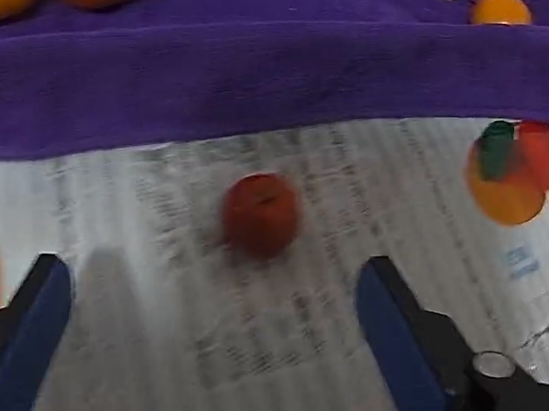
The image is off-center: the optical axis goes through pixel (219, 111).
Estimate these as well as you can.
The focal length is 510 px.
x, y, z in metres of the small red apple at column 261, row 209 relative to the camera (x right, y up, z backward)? (0.013, -0.021, -0.136)
